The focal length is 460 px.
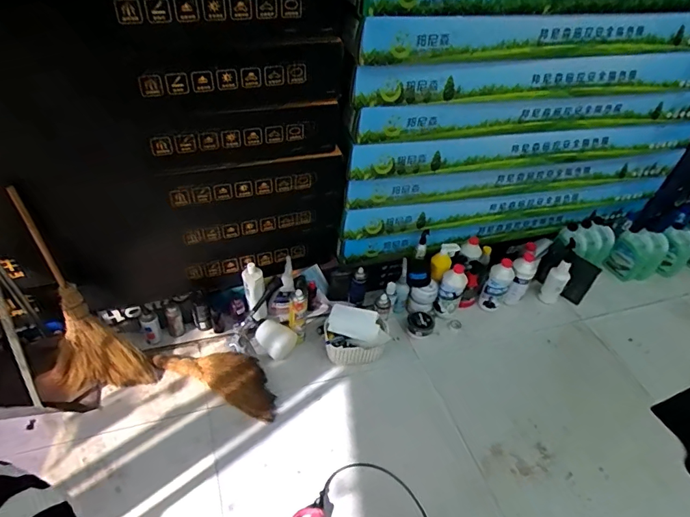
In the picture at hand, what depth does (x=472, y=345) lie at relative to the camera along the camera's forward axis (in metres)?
1.840

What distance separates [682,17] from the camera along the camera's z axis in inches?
63.74

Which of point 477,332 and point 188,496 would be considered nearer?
point 188,496

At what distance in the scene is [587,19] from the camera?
150.2cm

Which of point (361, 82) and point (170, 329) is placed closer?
point (361, 82)

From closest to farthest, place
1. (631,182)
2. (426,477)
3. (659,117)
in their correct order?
(426,477), (659,117), (631,182)

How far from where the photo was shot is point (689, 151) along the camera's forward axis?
2040 mm

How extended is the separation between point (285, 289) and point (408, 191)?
23.33 inches

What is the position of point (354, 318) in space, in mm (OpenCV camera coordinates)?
(36, 220, 1692)

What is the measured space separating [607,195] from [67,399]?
7.453 feet

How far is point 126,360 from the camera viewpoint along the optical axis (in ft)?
5.091

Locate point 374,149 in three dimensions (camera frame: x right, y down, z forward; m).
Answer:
(0.099, -0.372, 1.572)

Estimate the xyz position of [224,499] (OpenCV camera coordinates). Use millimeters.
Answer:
(-348, 695, 1330)

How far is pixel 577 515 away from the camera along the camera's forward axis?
1390mm

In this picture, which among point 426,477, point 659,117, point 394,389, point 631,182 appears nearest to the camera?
point 426,477

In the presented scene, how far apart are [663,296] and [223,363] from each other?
1.920 metres

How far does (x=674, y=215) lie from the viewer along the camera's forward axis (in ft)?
7.068

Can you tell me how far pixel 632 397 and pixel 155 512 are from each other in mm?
1665

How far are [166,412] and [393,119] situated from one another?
121.3 centimetres

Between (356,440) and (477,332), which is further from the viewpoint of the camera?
(477,332)

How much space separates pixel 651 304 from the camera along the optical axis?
2053mm

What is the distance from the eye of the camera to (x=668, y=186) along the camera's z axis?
215.6cm

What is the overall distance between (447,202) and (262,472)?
115.7 centimetres
